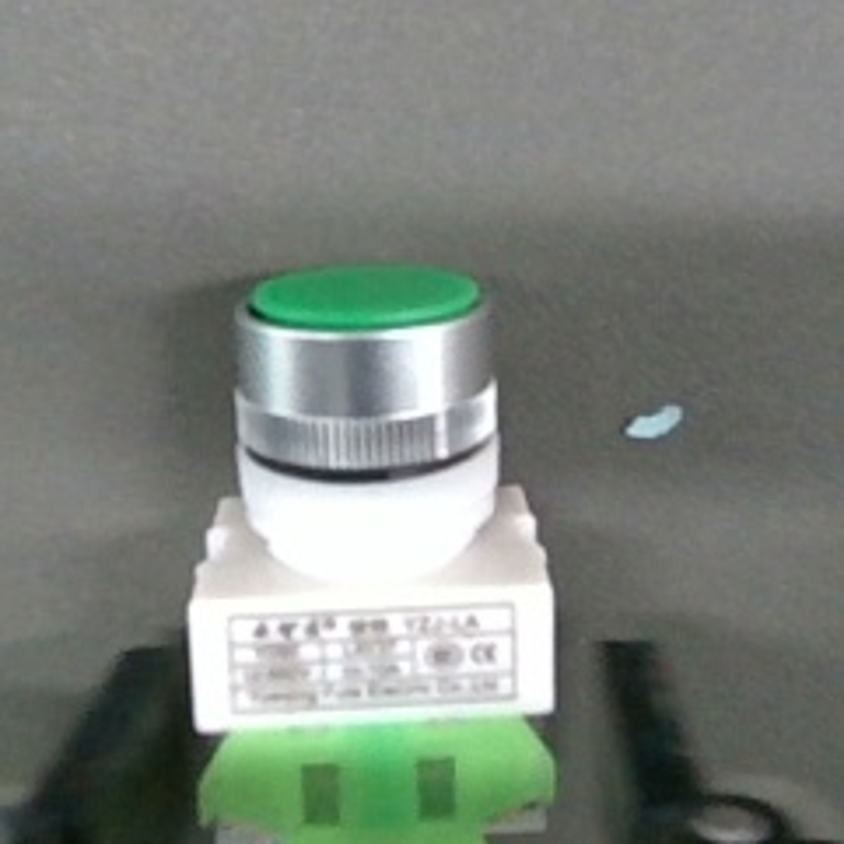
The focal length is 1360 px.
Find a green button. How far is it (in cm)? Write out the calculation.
Location: (334, 299)
Edge pixels: (250, 299), (478, 299)
Apparent span = 478 − 250 = 228 px
Physical span ≈ 2.4 cm
Depth = focal length × physical span ÷ apparent span = 1360 × 2.4 ÷ 228 = 14.3 cm
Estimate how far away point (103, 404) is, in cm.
15.8
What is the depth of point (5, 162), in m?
0.151
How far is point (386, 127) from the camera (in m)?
0.154
